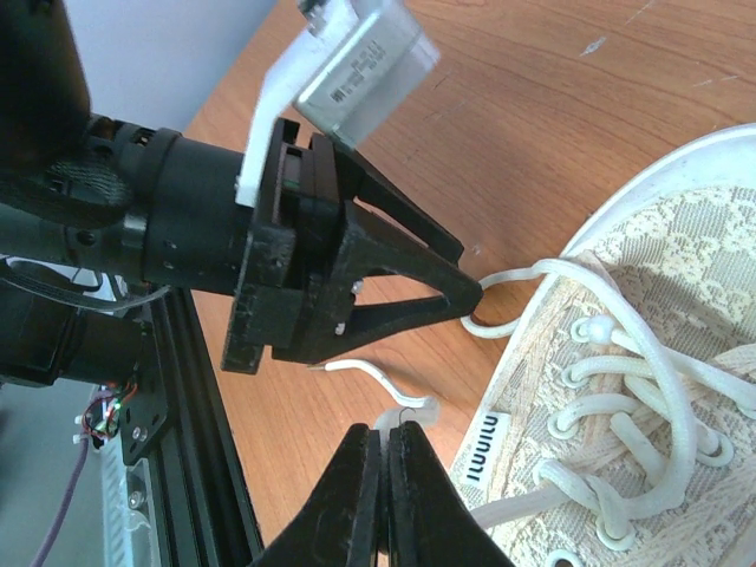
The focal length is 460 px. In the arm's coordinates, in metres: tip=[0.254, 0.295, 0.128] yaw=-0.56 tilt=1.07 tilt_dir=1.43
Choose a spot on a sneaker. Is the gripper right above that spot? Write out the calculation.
Sneaker: at (607, 454)
Going straight down, the gripper lands at: (501, 470)
Error right in the image ≈ 0.029 m
Error up in the image ≈ 0.002 m
Image right, in the arm's axes = (cos(yaw), sin(yaw)) = (cos(-0.56), sin(-0.56)) = (0.847, -0.531)
Image up, in the arm's axes = (-sin(yaw), cos(yaw)) = (0.531, 0.847)
Move = error right × image right + error up × image up = 0.029 × (0.847, -0.531) + 0.002 × (0.531, 0.847) = (0.026, -0.014) m
Goal = tip + move = (0.254, 0.295) + (0.026, -0.014) = (0.280, 0.281) m
Length of the move = √(0.026² + (-0.014)²) = 0.030 m
Lined up (within 0.02 m)? 0.030 ≥ 0.02, so no
